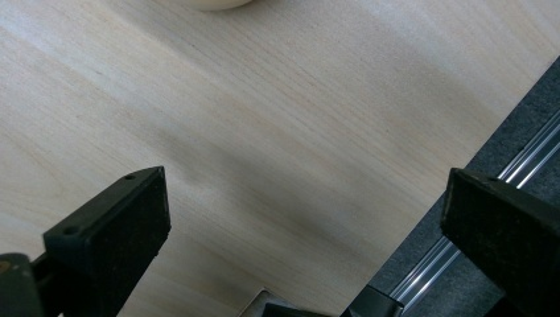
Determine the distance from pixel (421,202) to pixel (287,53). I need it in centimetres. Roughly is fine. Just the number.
9

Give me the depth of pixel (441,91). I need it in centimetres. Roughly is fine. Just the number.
12

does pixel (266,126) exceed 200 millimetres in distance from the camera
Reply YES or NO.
NO

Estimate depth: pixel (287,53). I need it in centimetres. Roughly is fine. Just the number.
11

